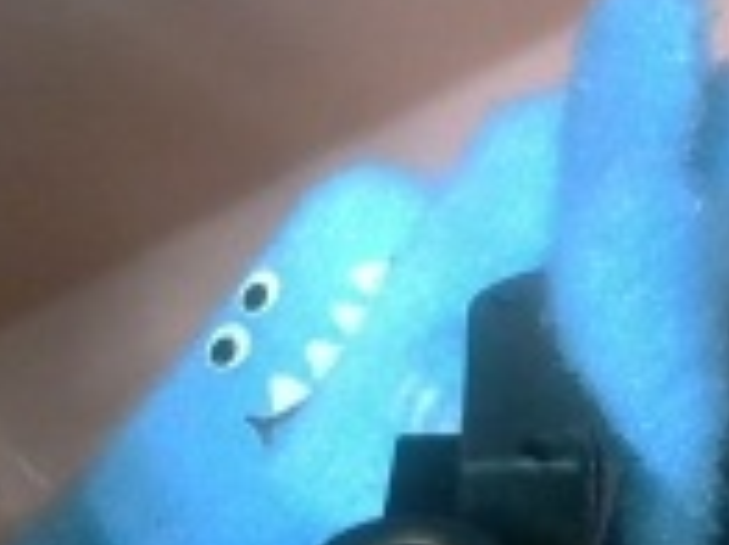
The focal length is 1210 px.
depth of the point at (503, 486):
7.5 cm
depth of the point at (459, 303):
10.5 cm
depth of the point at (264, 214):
24.5 cm
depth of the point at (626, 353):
8.4 cm
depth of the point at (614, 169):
9.3 cm
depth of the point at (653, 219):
8.9 cm
